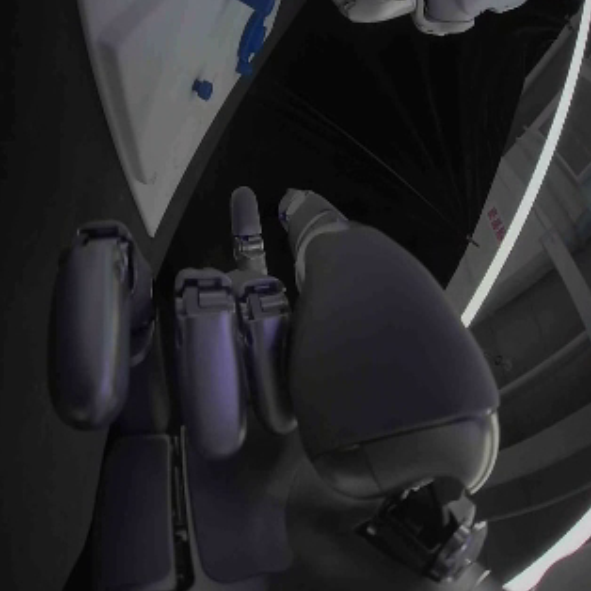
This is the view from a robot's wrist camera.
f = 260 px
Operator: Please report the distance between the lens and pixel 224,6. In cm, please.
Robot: 13.4 centimeters
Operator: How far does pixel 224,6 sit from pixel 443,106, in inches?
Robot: 37.4 inches
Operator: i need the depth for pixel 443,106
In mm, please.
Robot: 743 millimeters
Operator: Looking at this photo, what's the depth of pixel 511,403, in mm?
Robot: 1775 millimeters
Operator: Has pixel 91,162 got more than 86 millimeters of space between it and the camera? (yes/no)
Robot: yes
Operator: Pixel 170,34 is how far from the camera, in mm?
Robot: 96 millimeters
